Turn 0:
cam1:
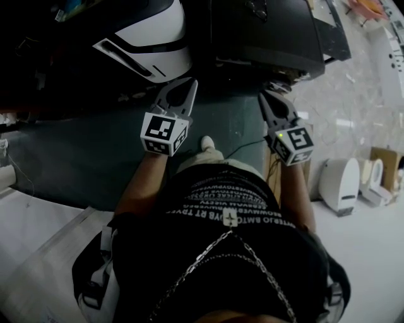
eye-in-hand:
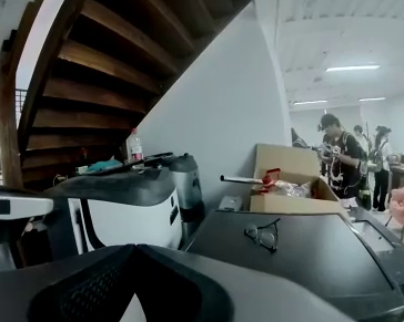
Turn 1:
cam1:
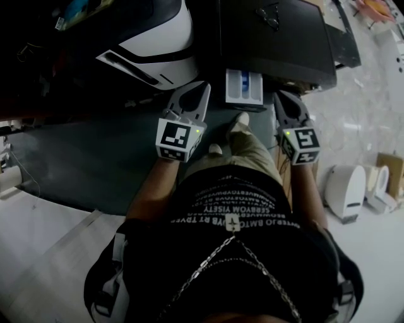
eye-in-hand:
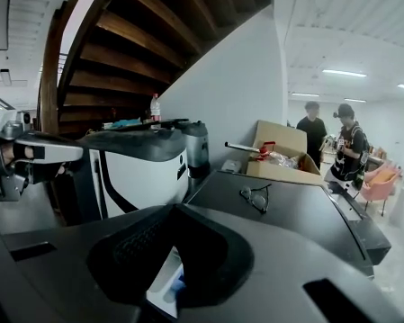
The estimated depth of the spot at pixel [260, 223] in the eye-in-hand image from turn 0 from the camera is 68.7 cm.
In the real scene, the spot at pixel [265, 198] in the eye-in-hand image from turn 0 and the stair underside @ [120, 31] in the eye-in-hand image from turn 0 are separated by 133.5 cm, point to point.
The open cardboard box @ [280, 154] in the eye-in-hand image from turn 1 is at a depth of 100.0 cm.
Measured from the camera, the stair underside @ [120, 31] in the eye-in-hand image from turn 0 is 80.7 cm away.
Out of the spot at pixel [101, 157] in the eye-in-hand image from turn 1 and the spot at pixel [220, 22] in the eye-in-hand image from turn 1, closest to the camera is the spot at pixel [101, 157] in the eye-in-hand image from turn 1.
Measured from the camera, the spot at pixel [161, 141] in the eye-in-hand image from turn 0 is 185.8 cm away.
